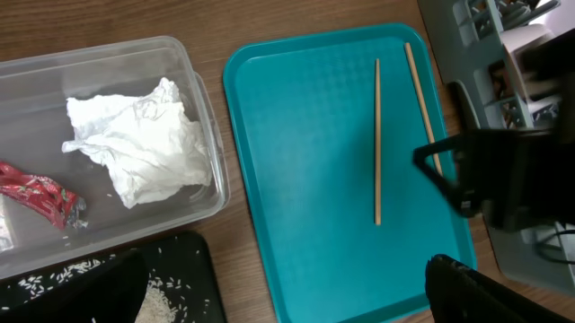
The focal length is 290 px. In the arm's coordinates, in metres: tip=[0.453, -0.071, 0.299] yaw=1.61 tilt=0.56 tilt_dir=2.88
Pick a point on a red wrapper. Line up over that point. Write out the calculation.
Red wrapper: pixel (37, 192)
Spot straight below the gripper: (246, 204)
Gap right in the picture ~ -0.233 m
Gap up in the picture ~ 0.016 m
Picture right, in the arm's axes = (cos(yaw), sin(yaw)) = (cos(1.61), sin(1.61)) = (-0.039, 0.999)
Picture up, in the arm's axes = (-sin(yaw), cos(yaw)) = (-0.999, -0.039)
Move = gap right * picture right + gap up * picture up = -0.233 * (-0.039, 0.999) + 0.016 * (-0.999, -0.039) = (-0.007, -0.233) m
Goal = tip + move = (0.453, -0.071) + (-0.007, -0.233) = (0.446, -0.304) m
Length of the move = sqrt((-0.007)**2 + (-0.233)**2) = 0.233 m
Already lined up (within 0.02 m)? 0.233 >= 0.02, so no
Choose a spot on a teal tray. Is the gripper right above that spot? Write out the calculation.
Teal tray: pixel (344, 265)
Spot straight below the gripper: (246, 204)
Gap right in the picture ~ 0.138 m
Gap up in the picture ~ -0.084 m
Picture right, in the arm's axes = (cos(yaw), sin(yaw)) = (cos(1.61), sin(1.61)) = (-0.039, 0.999)
Picture up, in the arm's axes = (-sin(yaw), cos(yaw)) = (-0.999, -0.039)
Move = gap right * picture right + gap up * picture up = 0.138 * (-0.039, 0.999) + (-0.084) * (-0.999, -0.039) = (0.079, 0.141) m
Goal = tip + move = (0.453, -0.071) + (0.079, 0.141) = (0.532, 0.070) m
Length of the move = sqrt(0.079**2 + 0.141**2) = 0.162 m
Lined up (within 0.02 m)? 0.162 >= 0.02, so no
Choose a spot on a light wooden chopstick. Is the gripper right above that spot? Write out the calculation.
Light wooden chopstick: pixel (408, 46)
Spot straight below the gripper: (246, 204)
Gap right in the picture ~ 0.239 m
Gap up in the picture ~ 0.239 m
Picture right, in the arm's axes = (cos(yaw), sin(yaw)) = (cos(1.61), sin(1.61)) = (-0.039, 0.999)
Picture up, in the arm's axes = (-sin(yaw), cos(yaw)) = (-0.999, -0.039)
Move = gap right * picture right + gap up * picture up = 0.239 * (-0.039, 0.999) + 0.239 * (-0.999, -0.039) = (-0.248, 0.229) m
Goal = tip + move = (0.453, -0.071) + (-0.248, 0.229) = (0.205, 0.158) m
Length of the move = sqrt((-0.248)**2 + 0.229**2) = 0.338 m
Lined up (within 0.02 m)? 0.338 >= 0.02, so no
